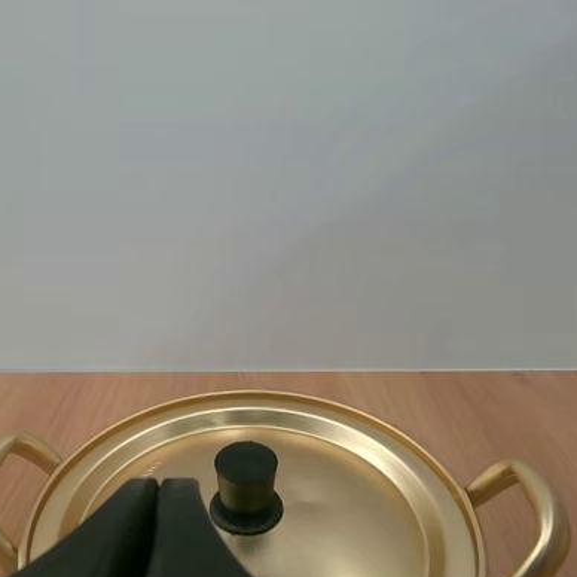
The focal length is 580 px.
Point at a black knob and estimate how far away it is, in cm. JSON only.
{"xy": [246, 506], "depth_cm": 20.2}
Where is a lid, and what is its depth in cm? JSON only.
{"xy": [374, 553], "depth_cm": 19.6}
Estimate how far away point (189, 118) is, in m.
0.350
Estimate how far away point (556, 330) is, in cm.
42.1
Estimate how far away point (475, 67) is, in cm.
33.2
